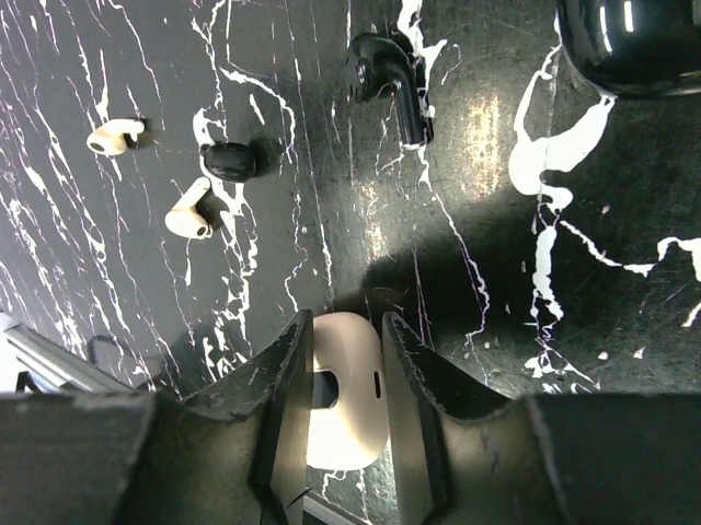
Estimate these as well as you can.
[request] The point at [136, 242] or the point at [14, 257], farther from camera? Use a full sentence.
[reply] Comparing the point at [136, 242] with the point at [14, 257], the object at greater depth is the point at [14, 257].
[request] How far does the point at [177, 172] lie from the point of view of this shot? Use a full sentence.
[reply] The camera is separated from the point at [177, 172] by 19.6 centimetres.
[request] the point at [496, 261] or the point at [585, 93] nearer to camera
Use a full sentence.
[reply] Of the two, the point at [496, 261] and the point at [585, 93], the one nearest the camera is the point at [585, 93].
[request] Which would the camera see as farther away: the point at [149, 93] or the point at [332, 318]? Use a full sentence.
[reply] For the point at [149, 93] versus the point at [332, 318], the deeper object is the point at [149, 93].
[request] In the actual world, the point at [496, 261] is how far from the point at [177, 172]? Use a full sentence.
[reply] The point at [177, 172] lies at a distance from the point at [496, 261] of about 14.9 centimetres.
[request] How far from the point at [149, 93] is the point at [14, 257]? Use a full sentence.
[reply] The distance from the point at [14, 257] to the point at [149, 93] is 34.6 centimetres.
